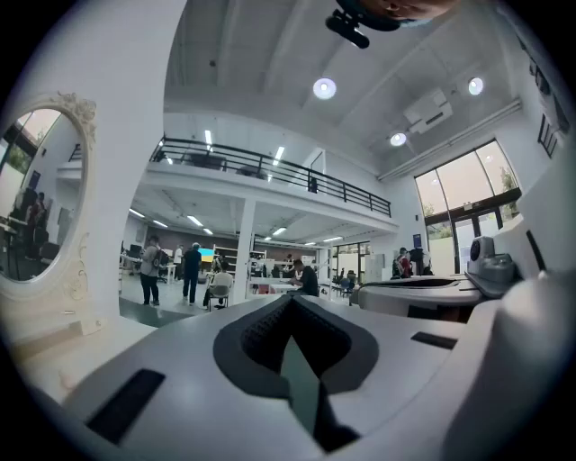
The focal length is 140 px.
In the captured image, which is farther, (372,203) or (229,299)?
(372,203)

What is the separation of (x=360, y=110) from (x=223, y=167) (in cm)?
414.3

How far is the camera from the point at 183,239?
4.60 m

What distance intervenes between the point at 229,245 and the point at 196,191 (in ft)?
11.02

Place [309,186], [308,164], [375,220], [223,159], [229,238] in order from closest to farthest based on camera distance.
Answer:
1. [223,159]
2. [309,186]
3. [375,220]
4. [308,164]
5. [229,238]

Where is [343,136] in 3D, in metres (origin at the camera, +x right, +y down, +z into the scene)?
(1.817, -3.103, 3.923)

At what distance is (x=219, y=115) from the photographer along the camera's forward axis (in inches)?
114.56

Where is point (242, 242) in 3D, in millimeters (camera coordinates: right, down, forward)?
(-907, 288, 2519)

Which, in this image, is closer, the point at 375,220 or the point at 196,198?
the point at 196,198

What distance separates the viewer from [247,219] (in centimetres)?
261.3

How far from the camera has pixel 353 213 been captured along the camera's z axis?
143.79 inches

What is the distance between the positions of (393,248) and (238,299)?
488.0cm

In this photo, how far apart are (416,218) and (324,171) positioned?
10.923ft

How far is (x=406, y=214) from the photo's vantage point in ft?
12.22

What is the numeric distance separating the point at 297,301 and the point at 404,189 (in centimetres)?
569.7

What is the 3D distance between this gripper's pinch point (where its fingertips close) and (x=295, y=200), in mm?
3084

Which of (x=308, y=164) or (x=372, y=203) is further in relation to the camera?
(x=308, y=164)

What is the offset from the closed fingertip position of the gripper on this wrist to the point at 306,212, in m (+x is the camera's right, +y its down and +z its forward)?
(0.408, -0.422, 3.230)

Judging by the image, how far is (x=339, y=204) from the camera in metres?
3.43

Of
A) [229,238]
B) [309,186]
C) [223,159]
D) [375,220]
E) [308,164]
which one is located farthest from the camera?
[229,238]

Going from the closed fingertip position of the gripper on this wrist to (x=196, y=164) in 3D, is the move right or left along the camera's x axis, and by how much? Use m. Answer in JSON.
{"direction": "left", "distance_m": 2.156}

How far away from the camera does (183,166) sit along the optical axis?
2.26 meters

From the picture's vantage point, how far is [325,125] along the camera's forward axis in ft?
12.11

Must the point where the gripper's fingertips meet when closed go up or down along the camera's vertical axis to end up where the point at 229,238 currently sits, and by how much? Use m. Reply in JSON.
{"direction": "down", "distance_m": 0.392}

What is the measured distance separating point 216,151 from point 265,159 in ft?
4.10

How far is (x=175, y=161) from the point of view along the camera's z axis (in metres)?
2.45

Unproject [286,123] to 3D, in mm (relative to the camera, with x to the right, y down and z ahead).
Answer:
(-89, -2986, 3338)
